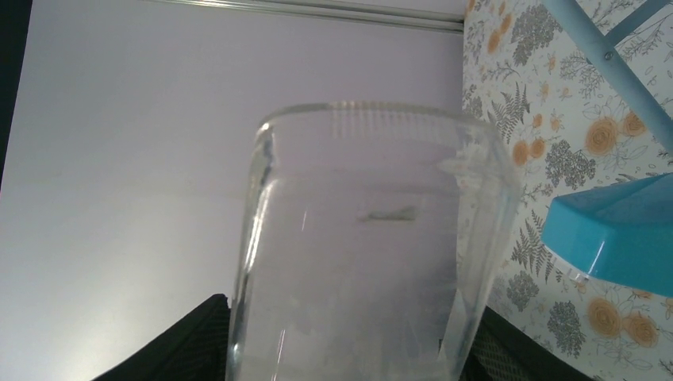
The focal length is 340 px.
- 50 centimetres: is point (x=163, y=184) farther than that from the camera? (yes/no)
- Yes
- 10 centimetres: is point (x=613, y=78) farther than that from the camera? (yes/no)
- Yes
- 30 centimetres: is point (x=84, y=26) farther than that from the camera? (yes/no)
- Yes
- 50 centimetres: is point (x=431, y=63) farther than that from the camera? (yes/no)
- Yes
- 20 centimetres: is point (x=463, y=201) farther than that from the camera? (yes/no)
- No
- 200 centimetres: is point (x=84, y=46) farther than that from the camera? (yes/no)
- No
